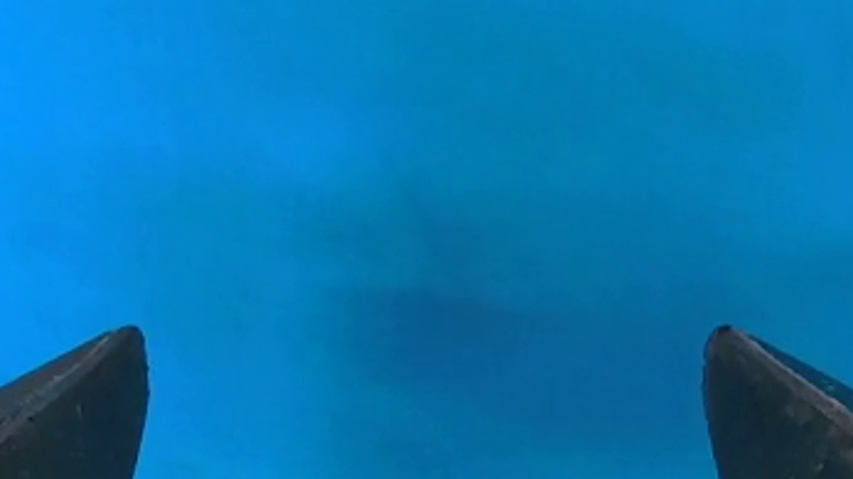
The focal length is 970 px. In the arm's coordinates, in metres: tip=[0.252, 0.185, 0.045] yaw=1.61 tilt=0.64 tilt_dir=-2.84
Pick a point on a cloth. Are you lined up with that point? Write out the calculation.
Cloth: pixel (426, 173)
Where the gripper would land, going straight down: (460, 284)
Error right in the picture: about -0.006 m
Error up in the picture: about 0.021 m
Picture right, in the arm's axes = (cos(yaw), sin(yaw)) = (cos(1.61), sin(1.61)) = (-0.039, 0.999)
Picture up, in the arm's axes = (-sin(yaw), cos(yaw)) = (-0.999, -0.039)
Move = error right * picture right + error up * picture up = -0.006 * (-0.039, 0.999) + 0.021 * (-0.999, -0.039) = (-0.021, -0.007) m
Target = tip + move = (0.252, 0.185) + (-0.021, -0.007) = (0.231, 0.178) m
Distance to move = sqrt((-0.021)^2 + (-0.007)^2) = 0.022 m
Lined up (within 0.02 m)? 0.022 >= 0.02, so no
